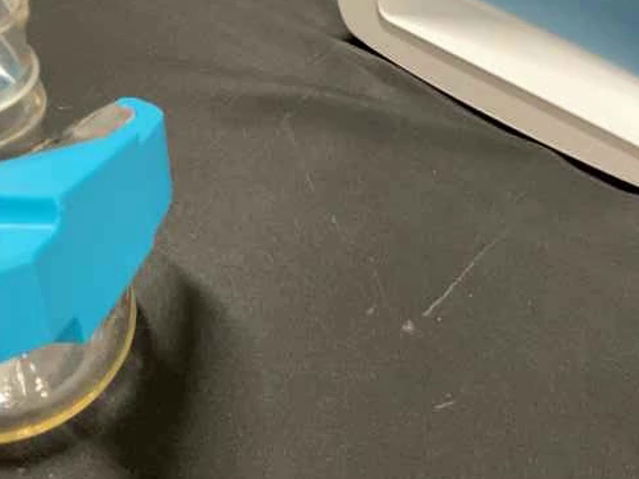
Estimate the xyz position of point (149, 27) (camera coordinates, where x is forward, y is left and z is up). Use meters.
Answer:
(0.347, 0.105, 0.132)

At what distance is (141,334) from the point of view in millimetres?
221

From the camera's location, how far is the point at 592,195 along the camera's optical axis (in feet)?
1.152

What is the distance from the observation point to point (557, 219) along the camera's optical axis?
33.0 cm

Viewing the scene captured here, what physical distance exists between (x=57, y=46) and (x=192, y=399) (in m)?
0.221

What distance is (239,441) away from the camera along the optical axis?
0.678ft

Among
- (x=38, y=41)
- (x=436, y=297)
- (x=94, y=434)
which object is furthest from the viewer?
(x=38, y=41)

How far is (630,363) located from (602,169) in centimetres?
13.6

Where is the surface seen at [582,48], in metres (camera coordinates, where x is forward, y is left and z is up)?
(0.410, -0.180, 0.132)

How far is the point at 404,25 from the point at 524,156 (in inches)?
4.38

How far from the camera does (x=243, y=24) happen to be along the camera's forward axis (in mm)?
374

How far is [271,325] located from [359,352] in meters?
0.039

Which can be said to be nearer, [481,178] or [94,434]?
[94,434]

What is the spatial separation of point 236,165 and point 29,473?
6.52 inches

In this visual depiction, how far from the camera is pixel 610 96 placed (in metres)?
0.377

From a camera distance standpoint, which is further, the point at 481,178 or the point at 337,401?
the point at 481,178

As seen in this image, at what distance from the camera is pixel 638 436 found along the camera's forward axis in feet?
0.835

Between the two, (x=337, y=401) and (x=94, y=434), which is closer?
(x=94, y=434)

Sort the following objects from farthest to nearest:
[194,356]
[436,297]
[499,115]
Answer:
[499,115]
[436,297]
[194,356]

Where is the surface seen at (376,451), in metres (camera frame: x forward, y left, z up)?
(0.218, -0.021, -0.079)

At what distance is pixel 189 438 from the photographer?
0.664 feet

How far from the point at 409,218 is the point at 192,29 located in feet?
0.607

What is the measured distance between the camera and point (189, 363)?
0.720 feet
